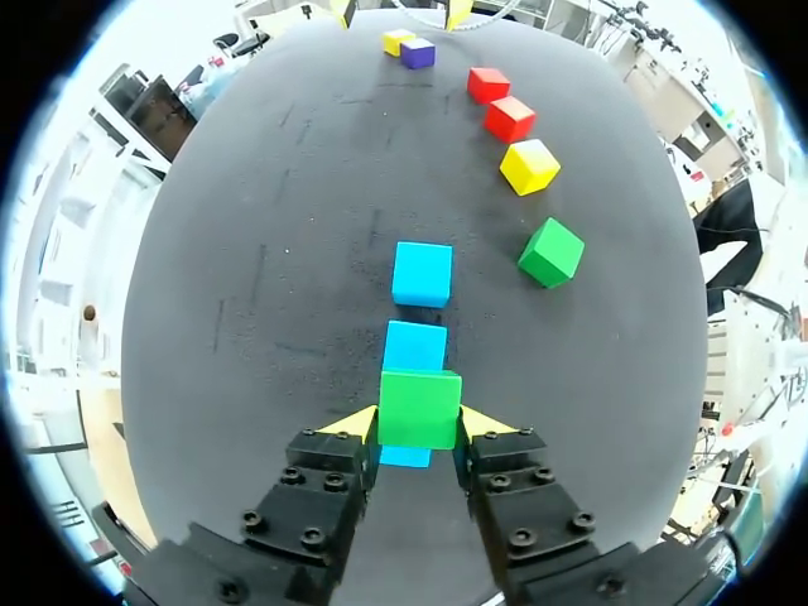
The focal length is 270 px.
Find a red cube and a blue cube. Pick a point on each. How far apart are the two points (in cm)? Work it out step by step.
Red cube: at (509, 119), depth ≈ 16.7 cm
Blue cube: at (422, 272), depth ≈ 14.3 cm
Difference in the image plane ≈ 15.4 cm
Depth difference = 16.7 − 14.3 = 2.4 cm
Total distance = √(difference in the image plane² + depth difference²) = √(15.4² + 2.4²) = 15.6 cm
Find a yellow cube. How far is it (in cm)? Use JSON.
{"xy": [528, 167], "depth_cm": 15.7}
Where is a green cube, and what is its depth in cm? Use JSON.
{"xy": [419, 403], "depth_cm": 9.8}
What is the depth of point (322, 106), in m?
0.201
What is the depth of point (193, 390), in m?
0.157
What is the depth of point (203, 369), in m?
0.160
